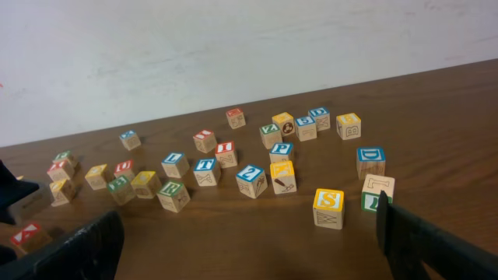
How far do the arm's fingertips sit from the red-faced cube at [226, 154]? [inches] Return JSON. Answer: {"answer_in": 12.2}
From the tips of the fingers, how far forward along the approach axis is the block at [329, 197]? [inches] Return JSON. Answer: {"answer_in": 6.1}
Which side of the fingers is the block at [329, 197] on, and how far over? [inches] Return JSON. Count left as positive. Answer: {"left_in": -3.6}
